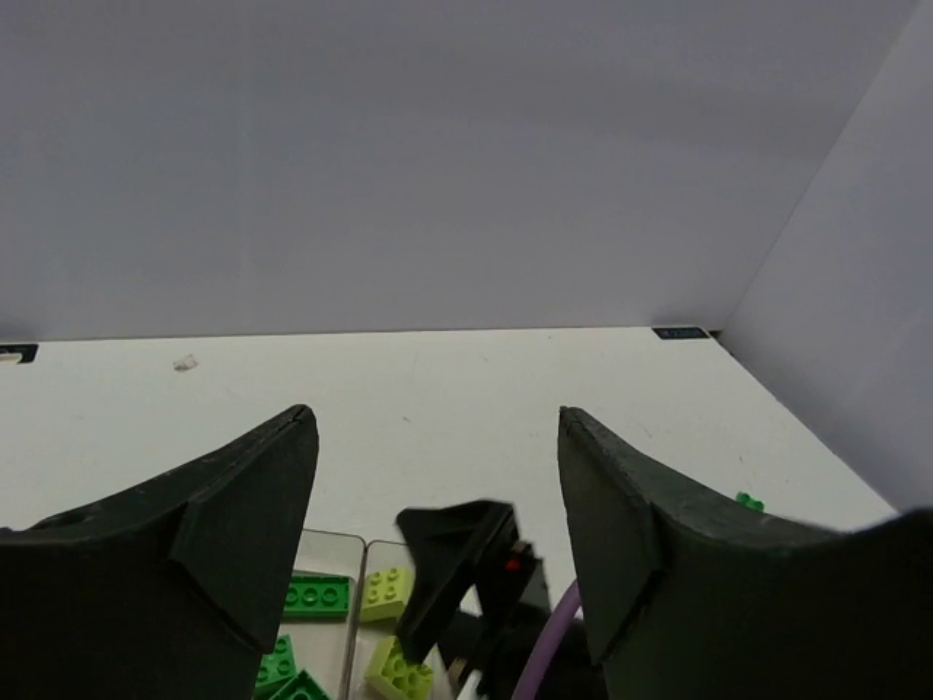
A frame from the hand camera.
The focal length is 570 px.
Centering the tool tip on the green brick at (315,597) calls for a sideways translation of one hundred ten millimetres to the left.
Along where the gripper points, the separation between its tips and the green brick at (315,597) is sixty-one millimetres.
